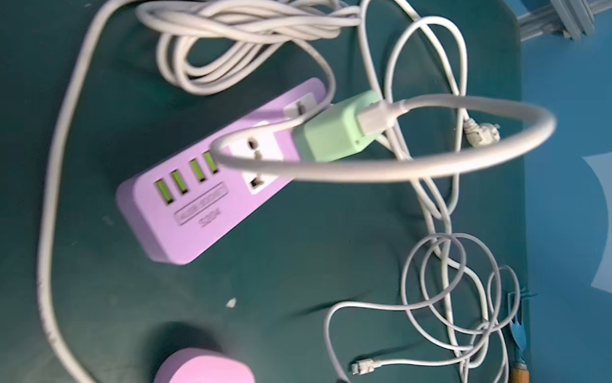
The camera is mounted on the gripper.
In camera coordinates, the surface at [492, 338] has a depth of 0.503 m.
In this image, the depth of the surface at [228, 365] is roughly 0.184 m.
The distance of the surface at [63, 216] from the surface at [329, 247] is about 0.192 m.
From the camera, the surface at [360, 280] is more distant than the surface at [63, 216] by 0.155 m.
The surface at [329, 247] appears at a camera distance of 0.280 m.
